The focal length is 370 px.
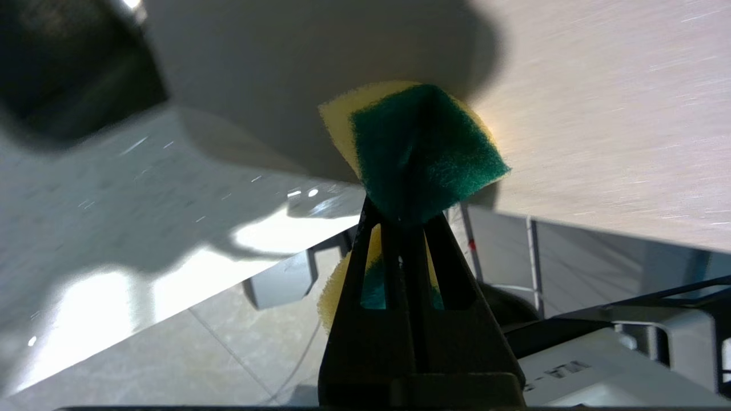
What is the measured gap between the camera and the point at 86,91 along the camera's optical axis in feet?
0.503

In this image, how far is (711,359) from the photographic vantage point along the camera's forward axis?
34.5 cm

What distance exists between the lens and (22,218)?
6.43 inches

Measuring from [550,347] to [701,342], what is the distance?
0.149 metres

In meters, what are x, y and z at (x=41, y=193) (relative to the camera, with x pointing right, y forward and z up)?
(-0.140, 0.161, 0.008)

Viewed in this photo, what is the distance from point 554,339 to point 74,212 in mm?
355

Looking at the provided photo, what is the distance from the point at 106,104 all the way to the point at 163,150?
2.8 cm

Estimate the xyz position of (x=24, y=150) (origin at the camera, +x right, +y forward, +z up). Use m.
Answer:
(-0.140, 0.153, 0.025)

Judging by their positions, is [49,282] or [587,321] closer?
[49,282]

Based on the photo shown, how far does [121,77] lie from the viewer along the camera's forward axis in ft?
0.509

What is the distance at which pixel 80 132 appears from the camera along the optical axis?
157 millimetres

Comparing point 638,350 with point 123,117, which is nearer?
point 123,117

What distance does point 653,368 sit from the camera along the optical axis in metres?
0.276

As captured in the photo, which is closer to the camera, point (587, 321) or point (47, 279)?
point (47, 279)

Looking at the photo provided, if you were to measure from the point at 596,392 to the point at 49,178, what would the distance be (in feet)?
1.143

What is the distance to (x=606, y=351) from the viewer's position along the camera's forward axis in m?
0.300

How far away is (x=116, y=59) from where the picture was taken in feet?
0.505

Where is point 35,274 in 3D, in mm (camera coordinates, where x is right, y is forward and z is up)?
(-155, 175, -30)

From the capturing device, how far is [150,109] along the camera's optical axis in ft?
0.528

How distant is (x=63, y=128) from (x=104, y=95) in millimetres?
22

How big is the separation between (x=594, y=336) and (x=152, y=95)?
367 mm
